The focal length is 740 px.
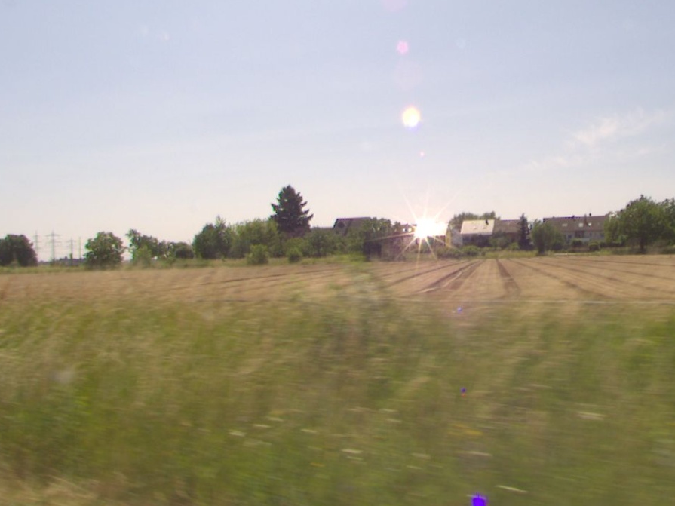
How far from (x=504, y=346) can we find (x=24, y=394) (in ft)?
13.7

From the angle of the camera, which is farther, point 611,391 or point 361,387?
point 361,387

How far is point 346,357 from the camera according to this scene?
6.25m

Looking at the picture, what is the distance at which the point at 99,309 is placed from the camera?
9.57 metres

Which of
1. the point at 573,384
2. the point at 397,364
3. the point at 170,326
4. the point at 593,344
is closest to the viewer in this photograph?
the point at 573,384

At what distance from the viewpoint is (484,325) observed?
21.2 ft

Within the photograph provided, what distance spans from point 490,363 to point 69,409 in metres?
3.35

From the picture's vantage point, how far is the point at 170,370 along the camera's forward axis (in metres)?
6.35

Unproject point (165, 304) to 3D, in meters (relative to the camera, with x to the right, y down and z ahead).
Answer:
(-1.99, 0.58, 9.08)

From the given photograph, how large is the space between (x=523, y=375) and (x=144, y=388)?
297 centimetres

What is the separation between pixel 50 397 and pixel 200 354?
4.48 feet

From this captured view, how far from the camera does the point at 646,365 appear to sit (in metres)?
5.65

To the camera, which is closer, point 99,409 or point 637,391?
point 637,391

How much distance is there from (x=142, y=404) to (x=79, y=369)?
0.91 m

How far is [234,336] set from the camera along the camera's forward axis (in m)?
7.58

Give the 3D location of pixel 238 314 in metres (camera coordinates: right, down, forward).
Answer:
(-1.11, 0.69, 8.84)

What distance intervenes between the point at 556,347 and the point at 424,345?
140 centimetres

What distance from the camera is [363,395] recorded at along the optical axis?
5.78 meters

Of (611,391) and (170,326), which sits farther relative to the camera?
(170,326)

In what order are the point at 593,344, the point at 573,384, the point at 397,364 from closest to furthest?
the point at 573,384 < the point at 593,344 < the point at 397,364

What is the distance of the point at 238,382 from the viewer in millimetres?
6405

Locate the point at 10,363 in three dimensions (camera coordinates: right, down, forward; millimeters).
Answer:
(-3223, 1065, 7903)

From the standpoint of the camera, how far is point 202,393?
254 inches
